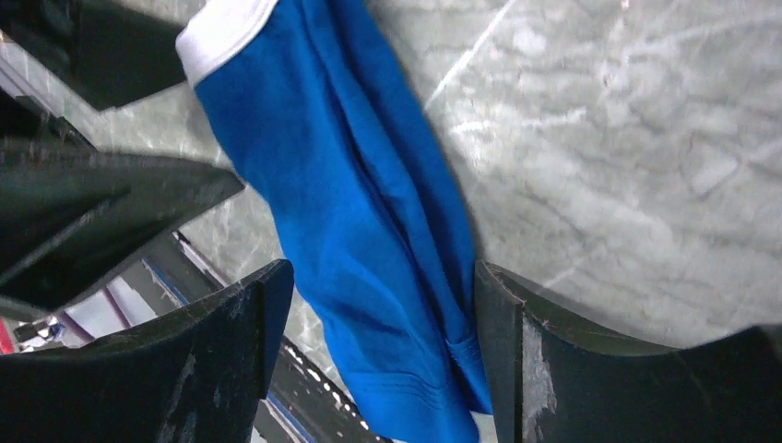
Question: Hey, is the blue cloth at (321, 129) off to the left of your fingertips? Reply YES or NO.
Answer: YES.

Question: Tell me: does a rightward step of the gripper take it away from the white waistband at (229, 20)? Reply YES or NO.
Answer: YES.

